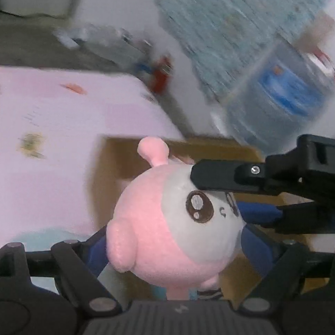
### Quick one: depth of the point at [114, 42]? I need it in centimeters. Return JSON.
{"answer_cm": 163.8}

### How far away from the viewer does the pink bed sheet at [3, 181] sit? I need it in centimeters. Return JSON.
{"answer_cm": 34.5}

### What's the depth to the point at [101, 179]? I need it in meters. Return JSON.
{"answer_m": 0.333}

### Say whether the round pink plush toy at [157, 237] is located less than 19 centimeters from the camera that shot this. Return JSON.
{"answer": true}

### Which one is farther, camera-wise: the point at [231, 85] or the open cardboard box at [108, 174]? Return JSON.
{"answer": "point at [231, 85]"}

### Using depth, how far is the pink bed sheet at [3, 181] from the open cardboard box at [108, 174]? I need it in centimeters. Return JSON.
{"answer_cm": 18.5}

